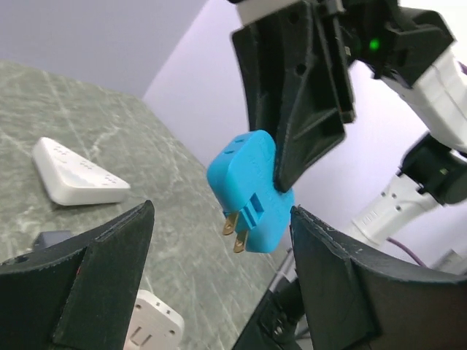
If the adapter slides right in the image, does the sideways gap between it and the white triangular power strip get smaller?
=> no
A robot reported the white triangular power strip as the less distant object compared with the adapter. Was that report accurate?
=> no
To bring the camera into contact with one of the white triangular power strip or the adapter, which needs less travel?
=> the adapter
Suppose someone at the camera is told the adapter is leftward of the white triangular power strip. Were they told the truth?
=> no
